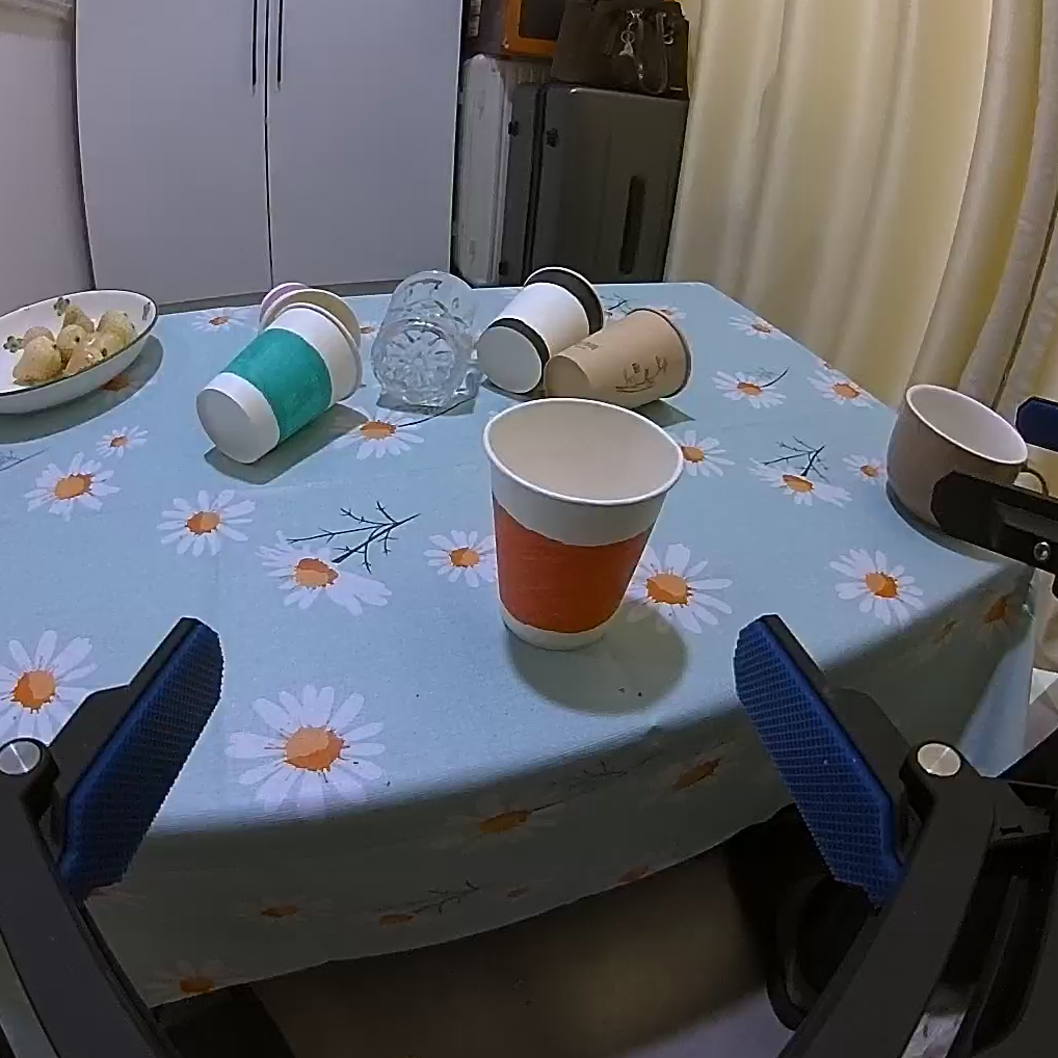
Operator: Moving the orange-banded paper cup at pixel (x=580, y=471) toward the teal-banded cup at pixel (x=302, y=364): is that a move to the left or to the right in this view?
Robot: left
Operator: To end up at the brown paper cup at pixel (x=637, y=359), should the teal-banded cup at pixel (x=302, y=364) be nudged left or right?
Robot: right
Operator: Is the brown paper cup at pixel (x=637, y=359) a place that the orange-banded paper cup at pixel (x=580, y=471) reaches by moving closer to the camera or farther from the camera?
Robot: farther
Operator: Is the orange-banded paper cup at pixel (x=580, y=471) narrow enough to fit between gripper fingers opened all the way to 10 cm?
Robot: Yep
